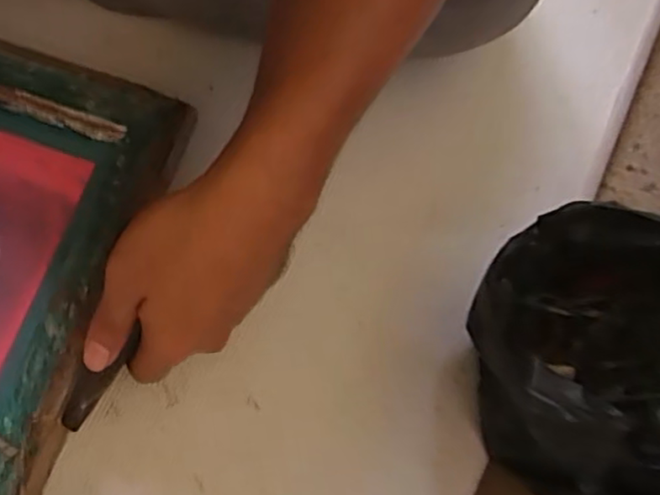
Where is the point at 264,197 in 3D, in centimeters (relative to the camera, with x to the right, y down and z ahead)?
(-3.2, -2.3, 30.4)

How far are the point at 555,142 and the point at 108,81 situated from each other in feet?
0.99

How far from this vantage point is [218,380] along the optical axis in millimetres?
396

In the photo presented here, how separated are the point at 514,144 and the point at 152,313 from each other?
0.28 metres

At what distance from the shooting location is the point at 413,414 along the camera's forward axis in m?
0.41

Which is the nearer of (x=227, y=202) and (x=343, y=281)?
(x=227, y=202)

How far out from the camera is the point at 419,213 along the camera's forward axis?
45.0cm

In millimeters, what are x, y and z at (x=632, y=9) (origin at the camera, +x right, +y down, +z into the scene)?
(205, -163, 511)

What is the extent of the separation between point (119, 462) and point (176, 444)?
0.121 feet

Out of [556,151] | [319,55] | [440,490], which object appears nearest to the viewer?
[319,55]

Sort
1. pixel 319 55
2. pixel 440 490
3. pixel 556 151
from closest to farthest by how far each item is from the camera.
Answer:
pixel 319 55, pixel 440 490, pixel 556 151

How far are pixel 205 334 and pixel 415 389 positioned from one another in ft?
0.49

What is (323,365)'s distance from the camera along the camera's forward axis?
411mm

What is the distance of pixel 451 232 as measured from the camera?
1.463ft

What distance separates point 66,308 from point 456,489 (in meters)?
0.26

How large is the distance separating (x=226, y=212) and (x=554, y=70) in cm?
29.7

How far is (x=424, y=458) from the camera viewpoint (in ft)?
1.31

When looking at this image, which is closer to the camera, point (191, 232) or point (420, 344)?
point (191, 232)

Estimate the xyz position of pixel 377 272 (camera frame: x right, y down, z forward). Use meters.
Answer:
(0.029, 0.018, 0.432)

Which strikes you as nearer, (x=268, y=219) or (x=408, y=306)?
(x=268, y=219)

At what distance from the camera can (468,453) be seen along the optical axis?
1.331 feet

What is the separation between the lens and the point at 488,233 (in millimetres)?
451

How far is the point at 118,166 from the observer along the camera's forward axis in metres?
0.40
